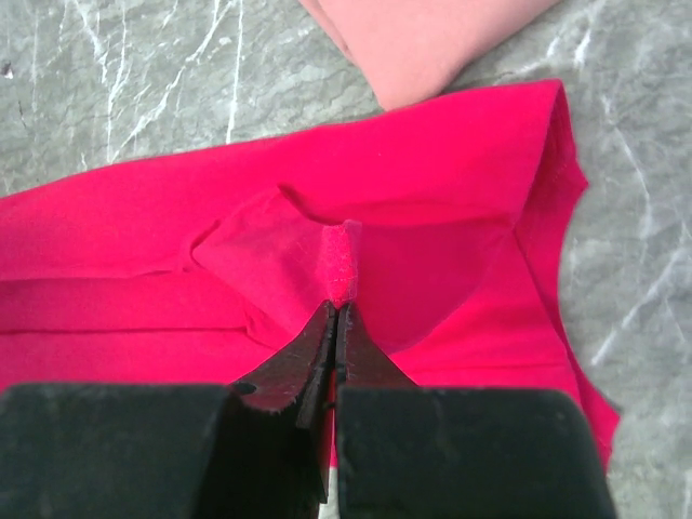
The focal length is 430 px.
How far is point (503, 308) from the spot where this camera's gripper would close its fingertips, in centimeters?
14.8

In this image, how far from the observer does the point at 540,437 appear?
3.1 cm

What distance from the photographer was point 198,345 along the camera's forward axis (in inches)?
12.80

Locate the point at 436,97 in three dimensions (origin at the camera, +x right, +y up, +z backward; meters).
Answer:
(0.047, 0.092, -0.245)

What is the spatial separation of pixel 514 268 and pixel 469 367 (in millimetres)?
68

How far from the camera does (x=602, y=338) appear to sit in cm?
25.8

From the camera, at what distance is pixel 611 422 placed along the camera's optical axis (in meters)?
0.261

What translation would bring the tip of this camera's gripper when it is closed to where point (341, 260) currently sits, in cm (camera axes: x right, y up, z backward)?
(0.1, 1.7, -0.2)

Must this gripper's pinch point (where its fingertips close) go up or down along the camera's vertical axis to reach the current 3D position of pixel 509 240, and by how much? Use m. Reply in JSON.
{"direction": "up", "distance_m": 0.028}

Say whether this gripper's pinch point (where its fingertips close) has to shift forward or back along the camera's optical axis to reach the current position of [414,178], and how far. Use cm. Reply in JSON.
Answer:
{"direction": "forward", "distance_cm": 10.6}

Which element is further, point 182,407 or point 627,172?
point 627,172

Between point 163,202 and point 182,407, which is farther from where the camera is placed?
point 163,202

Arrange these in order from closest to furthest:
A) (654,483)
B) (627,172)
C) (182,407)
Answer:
(182,407) → (627,172) → (654,483)

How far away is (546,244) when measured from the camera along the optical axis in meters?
0.254

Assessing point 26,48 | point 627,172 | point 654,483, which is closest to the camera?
point 627,172

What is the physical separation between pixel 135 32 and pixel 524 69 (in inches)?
10.82

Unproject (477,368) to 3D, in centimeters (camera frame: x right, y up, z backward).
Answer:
(7.8, -7.0, -26.9)

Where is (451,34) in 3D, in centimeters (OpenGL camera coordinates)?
(5.4, 12.6, -23.8)

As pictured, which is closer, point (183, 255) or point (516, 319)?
point (516, 319)

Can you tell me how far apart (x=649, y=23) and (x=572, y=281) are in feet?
0.483

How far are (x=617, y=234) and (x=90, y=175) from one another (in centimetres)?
37.0

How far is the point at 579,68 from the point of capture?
240 mm

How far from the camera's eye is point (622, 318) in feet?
0.831

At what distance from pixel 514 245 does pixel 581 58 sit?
0.112 meters

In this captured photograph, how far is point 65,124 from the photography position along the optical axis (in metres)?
0.340

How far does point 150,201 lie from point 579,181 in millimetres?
286

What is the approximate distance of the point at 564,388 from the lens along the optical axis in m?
0.258
